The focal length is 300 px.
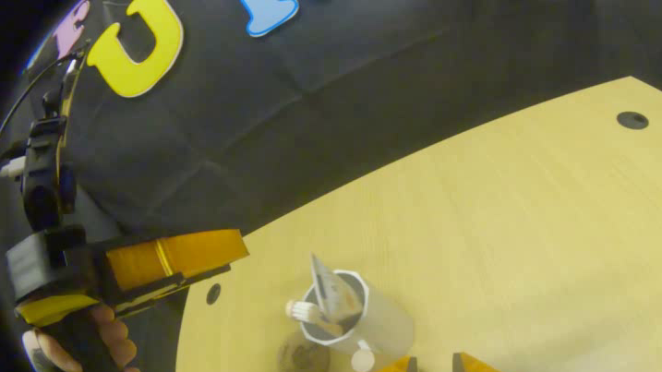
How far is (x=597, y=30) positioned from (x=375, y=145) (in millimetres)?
614

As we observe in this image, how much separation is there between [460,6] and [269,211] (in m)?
0.72

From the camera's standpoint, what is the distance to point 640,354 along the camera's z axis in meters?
0.11

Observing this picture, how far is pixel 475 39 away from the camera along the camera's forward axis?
1.553ft

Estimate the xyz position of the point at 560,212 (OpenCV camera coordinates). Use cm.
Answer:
(27.7, 3.1, 28.3)

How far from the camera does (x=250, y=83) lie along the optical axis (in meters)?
0.60

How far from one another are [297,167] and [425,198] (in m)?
0.36

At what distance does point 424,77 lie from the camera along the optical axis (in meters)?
0.55

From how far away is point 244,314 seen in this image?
51.9 cm

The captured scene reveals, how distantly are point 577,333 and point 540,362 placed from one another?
50 mm

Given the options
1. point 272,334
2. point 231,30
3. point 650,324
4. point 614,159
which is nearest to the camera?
point 650,324

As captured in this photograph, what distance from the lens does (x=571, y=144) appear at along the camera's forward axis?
1.139ft

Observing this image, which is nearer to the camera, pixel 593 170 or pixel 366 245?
pixel 593 170

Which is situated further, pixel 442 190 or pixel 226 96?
pixel 226 96

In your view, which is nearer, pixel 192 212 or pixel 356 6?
pixel 356 6

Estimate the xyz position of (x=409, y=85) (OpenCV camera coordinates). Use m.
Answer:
(0.145, -0.237, 0.564)

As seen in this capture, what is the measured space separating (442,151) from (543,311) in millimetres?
380

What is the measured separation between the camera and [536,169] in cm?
35.7

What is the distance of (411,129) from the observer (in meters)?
0.63

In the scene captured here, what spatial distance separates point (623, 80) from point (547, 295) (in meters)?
0.57

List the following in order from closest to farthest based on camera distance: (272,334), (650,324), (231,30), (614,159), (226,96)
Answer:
(650,324) → (614,159) → (272,334) → (231,30) → (226,96)

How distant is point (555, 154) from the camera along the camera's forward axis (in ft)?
1.16

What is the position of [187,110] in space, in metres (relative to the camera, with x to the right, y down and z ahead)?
(-0.360, -0.209, 0.641)
